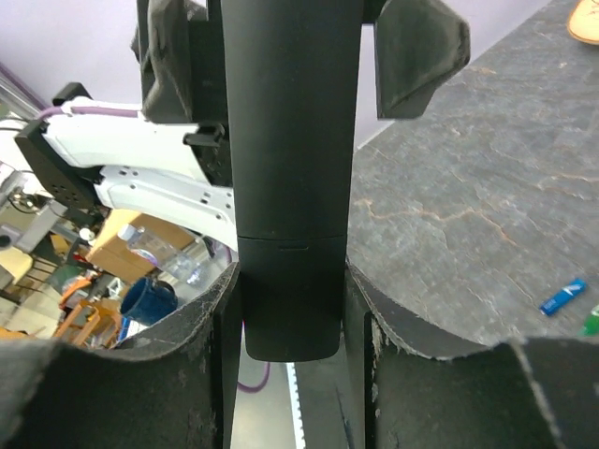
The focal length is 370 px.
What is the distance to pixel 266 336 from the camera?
0.137 meters

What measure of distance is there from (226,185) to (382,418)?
0.966 feet

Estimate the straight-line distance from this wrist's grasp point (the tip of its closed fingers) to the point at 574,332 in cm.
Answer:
28.9

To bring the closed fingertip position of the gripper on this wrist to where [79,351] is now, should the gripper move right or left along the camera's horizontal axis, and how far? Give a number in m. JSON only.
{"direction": "left", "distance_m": 0.020}

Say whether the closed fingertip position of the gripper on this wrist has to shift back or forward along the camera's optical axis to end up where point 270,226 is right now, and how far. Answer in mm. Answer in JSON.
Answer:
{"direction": "back", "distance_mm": 29}

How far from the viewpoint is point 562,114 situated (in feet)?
1.424

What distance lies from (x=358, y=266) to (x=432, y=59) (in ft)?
1.317

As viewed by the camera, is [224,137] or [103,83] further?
[103,83]

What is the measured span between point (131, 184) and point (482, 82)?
52.9cm

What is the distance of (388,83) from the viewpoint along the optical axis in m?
0.164

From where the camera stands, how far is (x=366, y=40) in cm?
62.3

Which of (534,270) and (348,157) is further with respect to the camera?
(534,270)

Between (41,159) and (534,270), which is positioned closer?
(534,270)

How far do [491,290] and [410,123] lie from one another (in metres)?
0.349

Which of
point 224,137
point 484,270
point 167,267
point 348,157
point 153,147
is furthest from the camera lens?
point 167,267

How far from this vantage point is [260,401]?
48.2 cm

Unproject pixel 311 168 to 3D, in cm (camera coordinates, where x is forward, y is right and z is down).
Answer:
(11.3, 0.4, -1.7)

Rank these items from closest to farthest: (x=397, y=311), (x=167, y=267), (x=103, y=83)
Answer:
(x=397, y=311), (x=103, y=83), (x=167, y=267)

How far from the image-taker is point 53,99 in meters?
0.387

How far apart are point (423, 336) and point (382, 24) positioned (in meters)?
0.146

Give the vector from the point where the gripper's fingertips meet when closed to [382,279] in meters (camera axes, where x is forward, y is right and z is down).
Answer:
(0.321, 0.111, 0.051)

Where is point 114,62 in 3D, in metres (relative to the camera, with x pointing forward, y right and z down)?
(0.609, -0.308, -0.274)

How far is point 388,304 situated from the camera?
0.099 meters

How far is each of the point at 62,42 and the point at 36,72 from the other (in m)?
0.078

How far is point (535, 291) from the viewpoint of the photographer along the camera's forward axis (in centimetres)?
34.1

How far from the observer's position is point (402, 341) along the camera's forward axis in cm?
7.2

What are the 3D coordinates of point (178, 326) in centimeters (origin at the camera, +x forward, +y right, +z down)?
(8.5, -2.8, 2.4)
